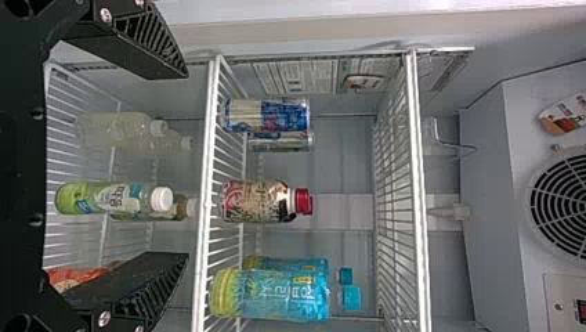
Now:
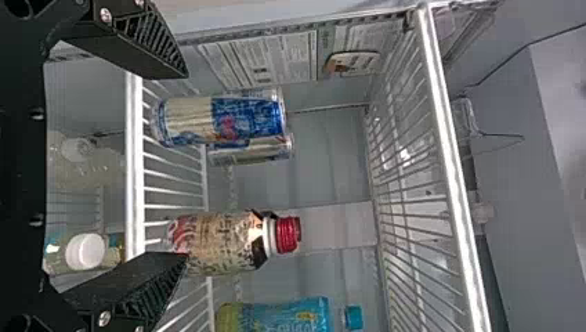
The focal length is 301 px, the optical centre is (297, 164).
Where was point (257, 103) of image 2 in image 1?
[292, 107]
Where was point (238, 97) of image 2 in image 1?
[279, 102]
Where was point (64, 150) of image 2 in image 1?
[151, 127]
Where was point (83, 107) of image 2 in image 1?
[158, 97]
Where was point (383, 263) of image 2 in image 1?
[376, 245]
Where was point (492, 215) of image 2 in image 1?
[468, 214]
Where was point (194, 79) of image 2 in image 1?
[245, 86]
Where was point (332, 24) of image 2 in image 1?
[349, 57]
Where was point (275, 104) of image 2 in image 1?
[304, 109]
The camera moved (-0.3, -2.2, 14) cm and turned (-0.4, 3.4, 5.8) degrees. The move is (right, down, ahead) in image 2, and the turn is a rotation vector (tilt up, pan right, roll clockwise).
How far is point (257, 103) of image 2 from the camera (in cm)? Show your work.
Match in image 1: (292, 107)
Lens distortion: small
Without the rotation = (292, 107) rotated by (0.4, -3.4, -5.8) degrees = (268, 106)
Disparity in x = 268 - 257 = 11 px
Pixels from centre = 268 - 297 = -29 px
Depth = (focal length * move right - pixels from centre * move ahead) / disparity = (301 * (-0.3) - (-29) * 14) / 11 = (-90.3 - (-406)) / 11 = 315.7 / 11 = 28.7 cm
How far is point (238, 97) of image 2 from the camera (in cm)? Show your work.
Match in image 1: (279, 102)
Lens distortion: small
Without the rotation = (279, 102) rotated by (0.4, -3.4, -5.8) degrees = (255, 102)
Disparity in x = 255 - 238 = 17 px
Pixels from centre = 255 - 297 = -42 px
Depth = (focal length * move right - pixels from centre * move ahead) / disparity = (301 * (-0.3) - (-42) * 14) / 17 = (-90.3 - (-588)) / 17 = 497.7 / 17 = 29.3 cm
